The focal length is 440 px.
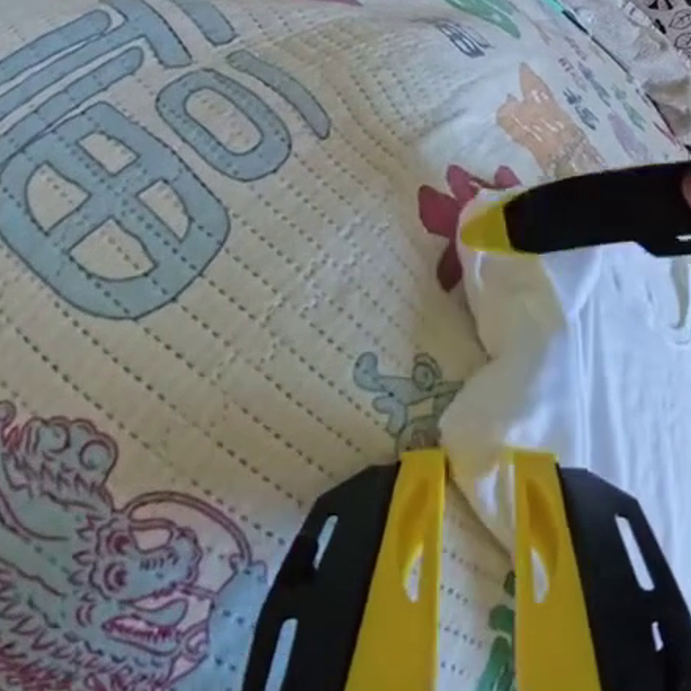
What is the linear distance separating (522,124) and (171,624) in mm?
394

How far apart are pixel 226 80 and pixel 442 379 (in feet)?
0.565

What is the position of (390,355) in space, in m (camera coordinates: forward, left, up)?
(0.183, -0.018, -0.004)

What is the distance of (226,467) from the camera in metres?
0.138

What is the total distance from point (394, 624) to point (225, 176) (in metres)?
0.170

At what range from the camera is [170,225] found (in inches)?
6.27

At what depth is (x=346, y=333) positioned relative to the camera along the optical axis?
17.7 cm

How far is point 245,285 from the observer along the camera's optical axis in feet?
0.539

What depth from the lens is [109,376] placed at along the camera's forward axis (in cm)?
13.2

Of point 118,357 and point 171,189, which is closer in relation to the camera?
point 118,357

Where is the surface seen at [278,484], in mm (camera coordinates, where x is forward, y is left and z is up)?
(143, 24, -45)

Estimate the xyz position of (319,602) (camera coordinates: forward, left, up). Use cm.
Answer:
(7.3, 0.7, -4.6)

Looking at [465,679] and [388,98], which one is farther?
[388,98]

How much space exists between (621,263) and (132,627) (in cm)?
41.0

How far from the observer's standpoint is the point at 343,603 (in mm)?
72

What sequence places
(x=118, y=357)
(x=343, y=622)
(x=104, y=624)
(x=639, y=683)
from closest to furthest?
(x=639, y=683) < (x=343, y=622) < (x=104, y=624) < (x=118, y=357)

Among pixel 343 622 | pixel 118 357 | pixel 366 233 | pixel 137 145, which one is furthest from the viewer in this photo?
pixel 366 233

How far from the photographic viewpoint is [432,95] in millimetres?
252

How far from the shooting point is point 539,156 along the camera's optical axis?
0.326m

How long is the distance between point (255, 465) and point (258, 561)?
3.0cm

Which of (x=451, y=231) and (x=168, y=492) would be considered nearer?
(x=168, y=492)

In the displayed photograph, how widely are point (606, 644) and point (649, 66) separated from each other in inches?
44.40

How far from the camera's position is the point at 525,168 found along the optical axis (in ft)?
0.994
